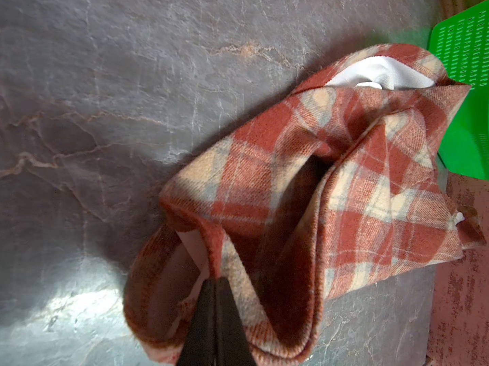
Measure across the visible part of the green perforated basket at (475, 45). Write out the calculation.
Actual size ≈ 33.1 cm
Edges: (473, 6), (477, 178)
Apparent size = √((477 − 473)² + (178 − 6)²) = 172 px
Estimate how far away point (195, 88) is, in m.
0.149
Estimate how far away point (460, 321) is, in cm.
55.7
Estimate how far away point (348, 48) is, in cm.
26.4
